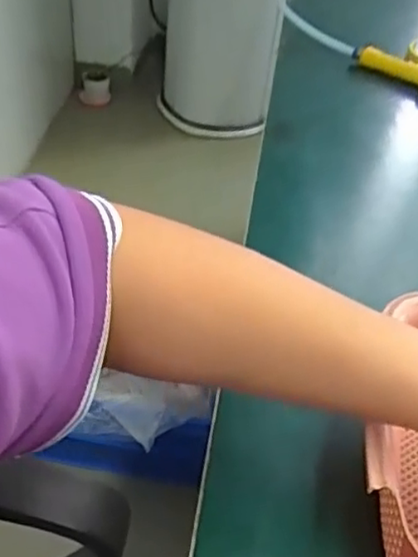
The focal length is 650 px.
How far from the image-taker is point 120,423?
1.054m

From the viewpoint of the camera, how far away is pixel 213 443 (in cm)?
39.0

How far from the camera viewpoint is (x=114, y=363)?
1.060ft

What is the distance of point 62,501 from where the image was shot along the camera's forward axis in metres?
0.462

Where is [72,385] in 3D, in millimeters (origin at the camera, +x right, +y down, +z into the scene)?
(-57, 45, 267)

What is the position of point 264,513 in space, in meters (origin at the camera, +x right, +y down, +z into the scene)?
(0.034, 0.141, 0.372)

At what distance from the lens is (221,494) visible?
370 mm

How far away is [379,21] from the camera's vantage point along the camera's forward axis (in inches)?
58.54

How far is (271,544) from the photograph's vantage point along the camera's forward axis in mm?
359

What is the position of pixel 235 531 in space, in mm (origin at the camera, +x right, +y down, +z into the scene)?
(15, 147, 358)

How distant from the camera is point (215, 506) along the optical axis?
14.33 inches

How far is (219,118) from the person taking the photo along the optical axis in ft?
7.111
